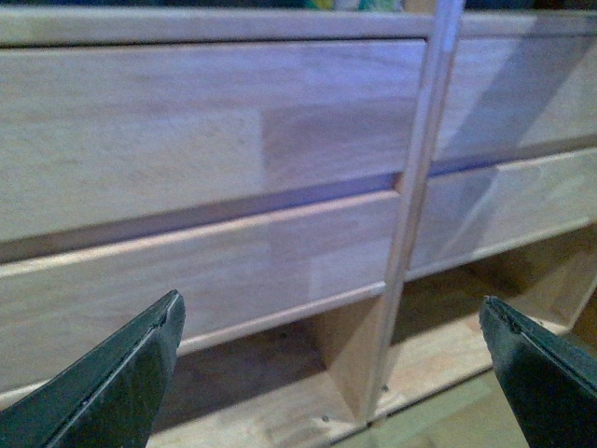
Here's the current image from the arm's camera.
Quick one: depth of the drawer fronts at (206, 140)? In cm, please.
about 30.5 cm
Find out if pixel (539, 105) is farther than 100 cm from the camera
no
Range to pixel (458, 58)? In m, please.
about 0.363 m
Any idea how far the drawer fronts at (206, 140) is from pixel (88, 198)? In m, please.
about 0.104 m
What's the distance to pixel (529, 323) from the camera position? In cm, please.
about 8.6 cm
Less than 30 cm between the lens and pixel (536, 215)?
no
